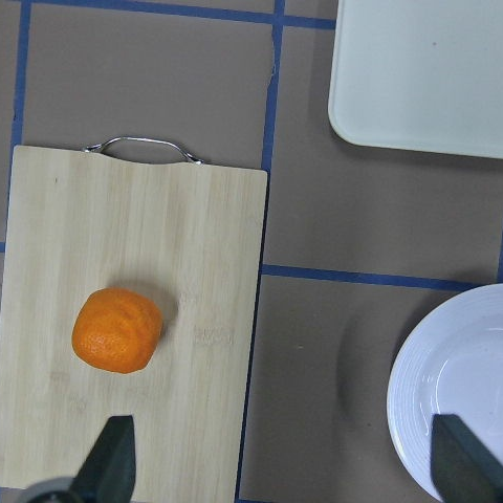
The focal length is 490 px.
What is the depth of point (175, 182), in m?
0.460
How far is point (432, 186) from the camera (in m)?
0.473
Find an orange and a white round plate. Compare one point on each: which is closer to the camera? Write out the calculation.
Orange: at (117, 324), depth ≈ 40.7 cm
White round plate: at (487, 358), depth ≈ 48.1 cm
Compare the depths: 40.7 < 48.1
Answer: orange
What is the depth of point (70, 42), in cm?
46.4
